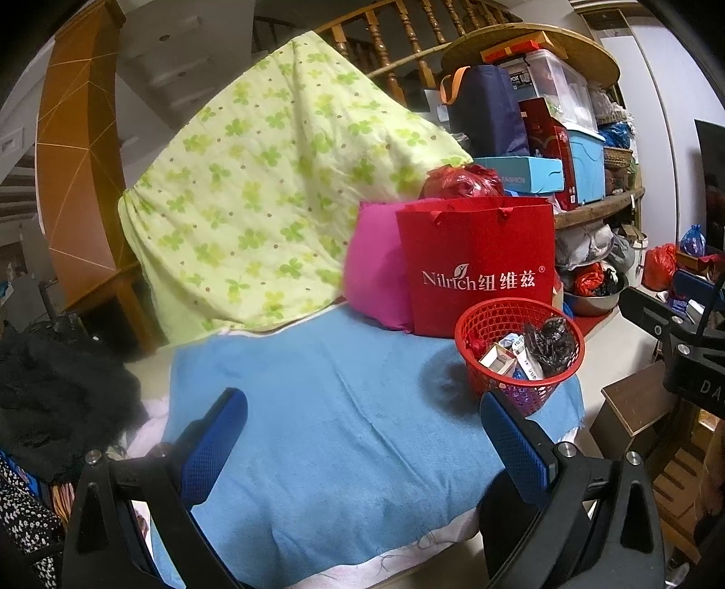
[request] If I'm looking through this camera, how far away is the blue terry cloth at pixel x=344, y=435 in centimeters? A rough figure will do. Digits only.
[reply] 49
